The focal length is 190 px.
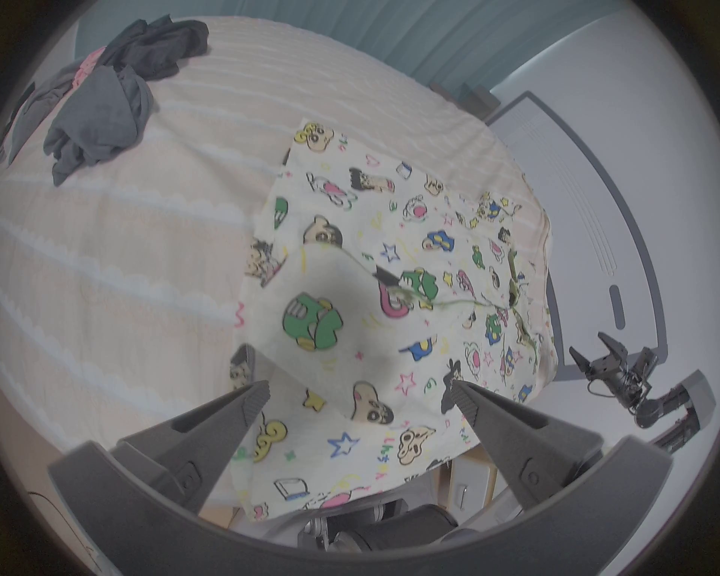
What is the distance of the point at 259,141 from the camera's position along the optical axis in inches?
6.82

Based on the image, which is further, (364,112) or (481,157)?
(481,157)

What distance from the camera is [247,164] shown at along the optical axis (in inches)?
6.20

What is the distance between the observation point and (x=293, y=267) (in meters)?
0.14

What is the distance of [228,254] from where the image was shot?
134 millimetres

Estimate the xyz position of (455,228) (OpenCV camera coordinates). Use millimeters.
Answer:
(156, -96, 288)

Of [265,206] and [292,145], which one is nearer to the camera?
[265,206]

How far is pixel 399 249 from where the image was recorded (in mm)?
222

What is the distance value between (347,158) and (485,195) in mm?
359

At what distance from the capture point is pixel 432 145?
1.256 feet

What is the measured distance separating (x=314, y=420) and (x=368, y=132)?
398mm

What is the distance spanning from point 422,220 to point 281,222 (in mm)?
191

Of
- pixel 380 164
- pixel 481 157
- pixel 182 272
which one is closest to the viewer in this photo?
pixel 182 272

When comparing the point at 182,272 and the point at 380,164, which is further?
the point at 380,164

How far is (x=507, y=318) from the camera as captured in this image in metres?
0.31

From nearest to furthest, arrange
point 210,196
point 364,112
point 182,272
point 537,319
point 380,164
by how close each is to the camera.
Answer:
point 182,272, point 210,196, point 380,164, point 364,112, point 537,319

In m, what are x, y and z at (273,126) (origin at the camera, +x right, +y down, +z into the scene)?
(-0.108, -0.205, 0.189)

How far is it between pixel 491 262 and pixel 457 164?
0.868ft

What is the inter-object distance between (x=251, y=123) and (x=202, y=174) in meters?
0.11

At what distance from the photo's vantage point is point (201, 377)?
103mm

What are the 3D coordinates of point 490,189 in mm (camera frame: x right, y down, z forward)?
(353, -266, 427)

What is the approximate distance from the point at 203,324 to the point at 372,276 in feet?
0.44

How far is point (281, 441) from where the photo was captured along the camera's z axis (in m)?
0.11
